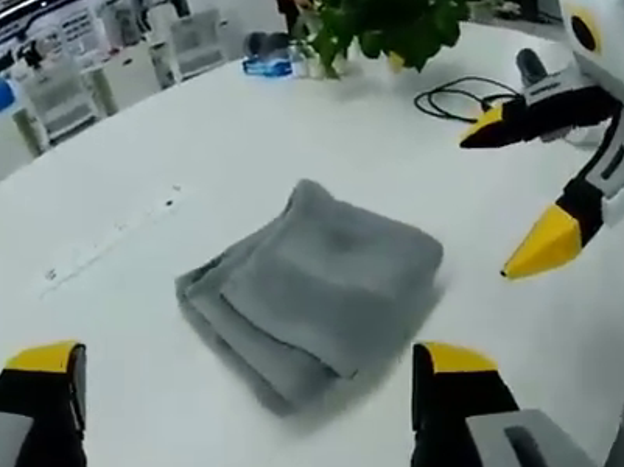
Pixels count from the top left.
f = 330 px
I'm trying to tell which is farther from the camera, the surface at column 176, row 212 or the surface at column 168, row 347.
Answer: surface at column 176, row 212
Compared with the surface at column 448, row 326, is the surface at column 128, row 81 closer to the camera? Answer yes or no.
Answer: no
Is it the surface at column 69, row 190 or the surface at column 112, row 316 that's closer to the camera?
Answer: surface at column 112, row 316
